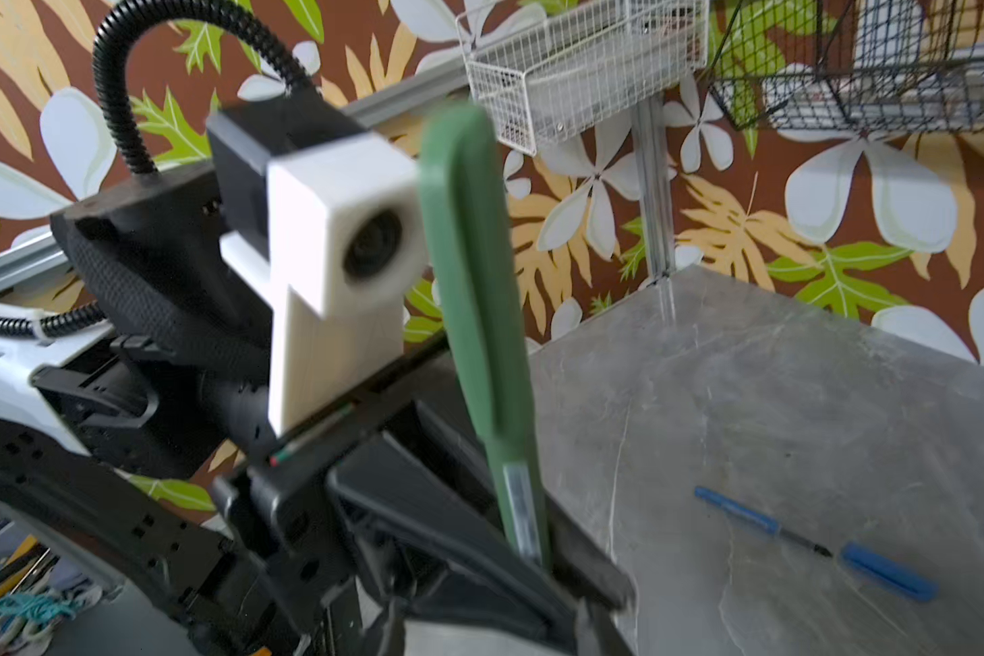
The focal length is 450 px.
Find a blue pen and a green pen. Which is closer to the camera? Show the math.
Blue pen: at (748, 516), depth ≈ 43.9 cm
Green pen: at (473, 285), depth ≈ 7.5 cm
Compare the depths: 7.5 < 43.9
Answer: green pen
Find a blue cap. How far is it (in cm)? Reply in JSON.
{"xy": [889, 580], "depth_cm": 36.4}
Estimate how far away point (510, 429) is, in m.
0.093
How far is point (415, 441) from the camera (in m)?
0.151
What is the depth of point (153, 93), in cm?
49.2
